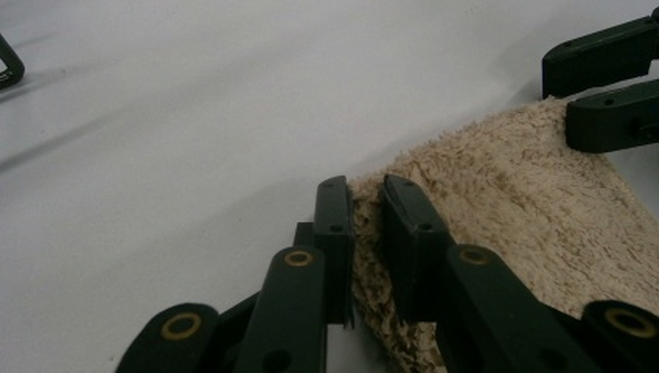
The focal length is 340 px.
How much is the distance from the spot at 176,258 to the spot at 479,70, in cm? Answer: 15.8 centimetres.
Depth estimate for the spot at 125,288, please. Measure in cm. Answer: 9.3 centimetres.
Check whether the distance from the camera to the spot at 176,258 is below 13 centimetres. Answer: Yep.
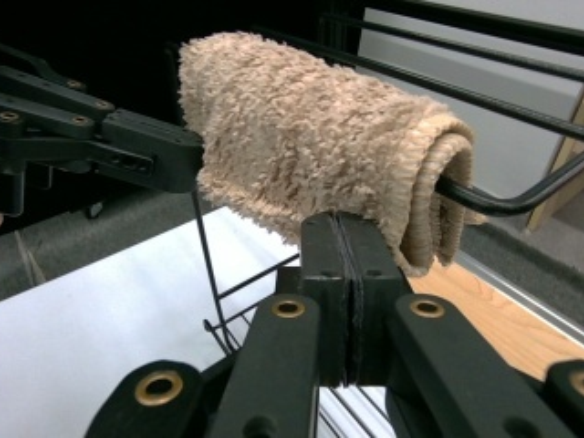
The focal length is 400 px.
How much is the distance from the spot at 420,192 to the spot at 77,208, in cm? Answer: 157.2 centimetres.
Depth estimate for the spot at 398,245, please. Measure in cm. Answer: 9.9 centimetres.
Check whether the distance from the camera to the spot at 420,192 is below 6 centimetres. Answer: Nope.
